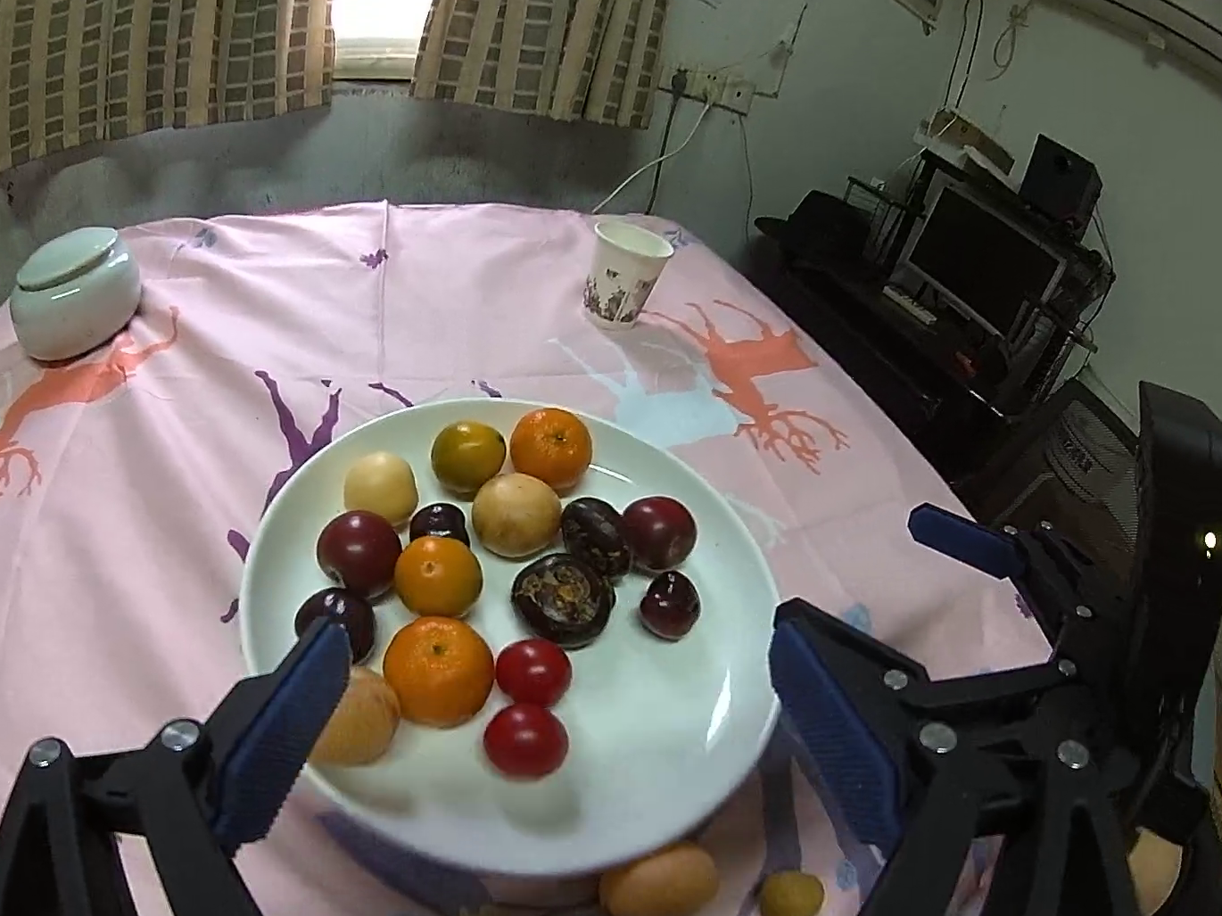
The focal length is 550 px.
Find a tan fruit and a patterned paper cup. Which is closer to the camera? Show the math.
Tan fruit: pixel (658, 885), depth ≈ 15.3 cm
Patterned paper cup: pixel (625, 274), depth ≈ 44.4 cm
Compare the depths: 15.3 < 44.4
Closer: tan fruit
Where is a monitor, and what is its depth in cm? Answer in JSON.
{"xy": [986, 260], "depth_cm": 102.2}
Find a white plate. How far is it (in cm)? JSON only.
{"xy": [648, 751], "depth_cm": 21.9}
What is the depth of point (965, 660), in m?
0.28
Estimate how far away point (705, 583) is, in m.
0.29
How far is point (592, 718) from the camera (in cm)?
22.8
